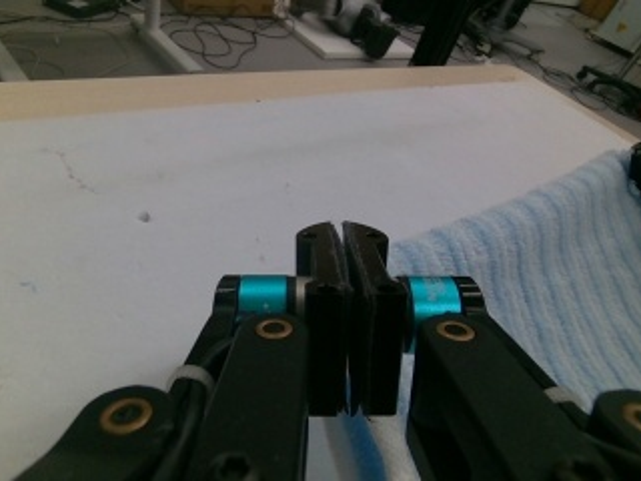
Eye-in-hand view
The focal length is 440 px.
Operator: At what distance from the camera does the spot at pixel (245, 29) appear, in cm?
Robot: 205.4 cm
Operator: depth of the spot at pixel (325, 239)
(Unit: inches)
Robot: 3.8 in
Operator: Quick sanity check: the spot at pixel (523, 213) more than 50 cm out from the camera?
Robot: no
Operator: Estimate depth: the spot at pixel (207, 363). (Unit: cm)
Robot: 6.8 cm
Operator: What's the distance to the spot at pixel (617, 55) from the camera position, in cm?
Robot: 380.0 cm
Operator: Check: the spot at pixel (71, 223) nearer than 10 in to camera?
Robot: yes
